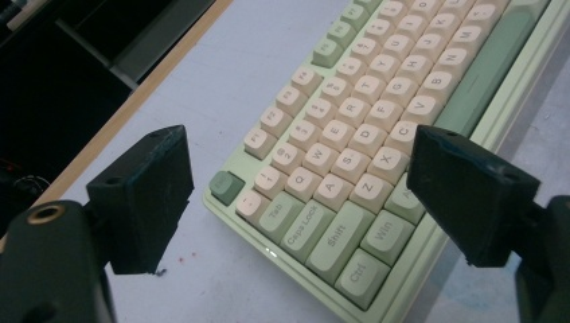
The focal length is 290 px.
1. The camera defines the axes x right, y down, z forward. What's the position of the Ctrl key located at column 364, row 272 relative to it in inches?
(1.4, 2.0, 5.3)
